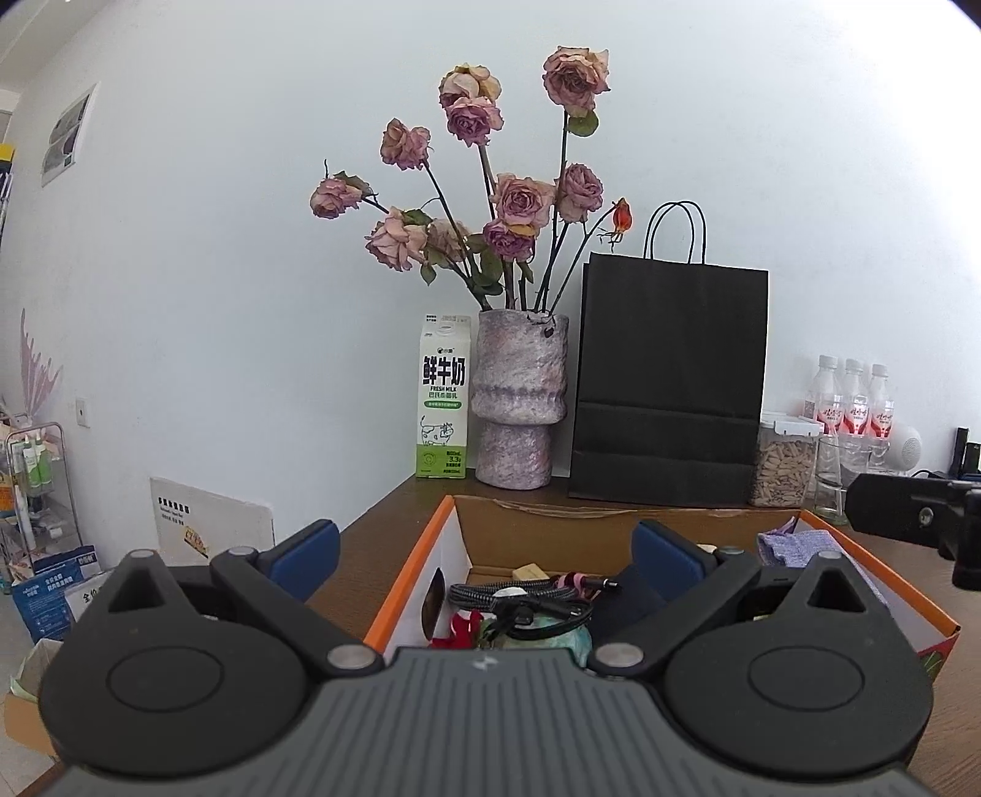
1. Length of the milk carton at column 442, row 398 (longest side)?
0.232 m
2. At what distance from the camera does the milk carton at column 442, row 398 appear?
0.639 m
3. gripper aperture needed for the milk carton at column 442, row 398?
0.070 m
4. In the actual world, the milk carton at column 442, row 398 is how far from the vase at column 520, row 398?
0.115 m
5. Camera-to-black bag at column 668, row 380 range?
0.563 m
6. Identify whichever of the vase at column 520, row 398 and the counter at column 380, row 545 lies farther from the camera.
The vase
